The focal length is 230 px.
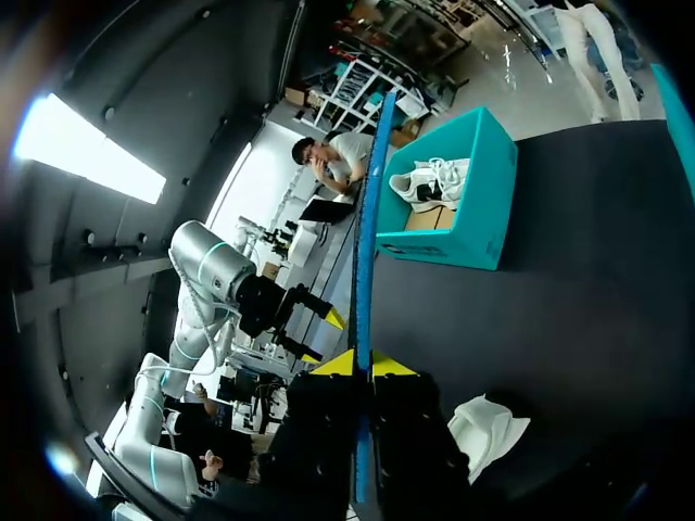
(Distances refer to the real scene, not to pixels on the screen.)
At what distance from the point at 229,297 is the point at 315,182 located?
447.4cm

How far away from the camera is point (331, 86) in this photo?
2.733m

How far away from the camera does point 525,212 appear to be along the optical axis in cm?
33.7

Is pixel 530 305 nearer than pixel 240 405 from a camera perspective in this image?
Yes

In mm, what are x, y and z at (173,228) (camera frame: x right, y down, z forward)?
(-3920, -792, 3403)

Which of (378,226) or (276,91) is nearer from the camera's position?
(378,226)

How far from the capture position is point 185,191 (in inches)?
132.87

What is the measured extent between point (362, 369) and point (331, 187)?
161.5 cm

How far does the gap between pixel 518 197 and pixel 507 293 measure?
7.73 inches

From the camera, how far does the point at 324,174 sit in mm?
1451

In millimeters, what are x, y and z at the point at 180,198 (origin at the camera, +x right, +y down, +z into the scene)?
(-3696, -1390, 3327)

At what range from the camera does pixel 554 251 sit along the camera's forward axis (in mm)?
265

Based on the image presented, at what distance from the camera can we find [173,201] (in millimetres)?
3108

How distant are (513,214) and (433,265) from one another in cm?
22.0

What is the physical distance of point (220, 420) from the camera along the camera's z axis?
5.721ft

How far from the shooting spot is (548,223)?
0.935 ft

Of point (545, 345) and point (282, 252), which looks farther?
point (282, 252)

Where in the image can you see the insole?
[367,250]
